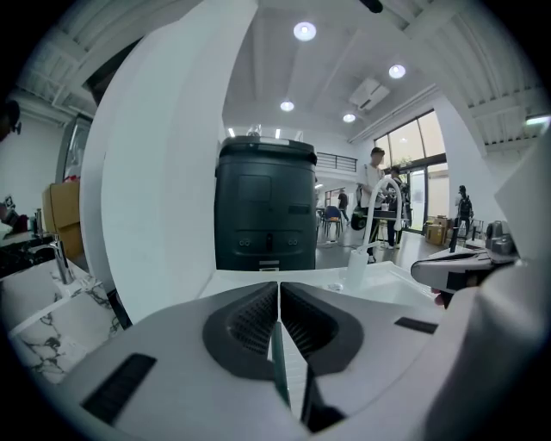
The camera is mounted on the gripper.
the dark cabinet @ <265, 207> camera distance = 59cm
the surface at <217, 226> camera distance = 59cm
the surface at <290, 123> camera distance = 505cm
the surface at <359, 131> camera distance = 508cm
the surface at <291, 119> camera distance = 494cm
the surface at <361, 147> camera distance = 555cm
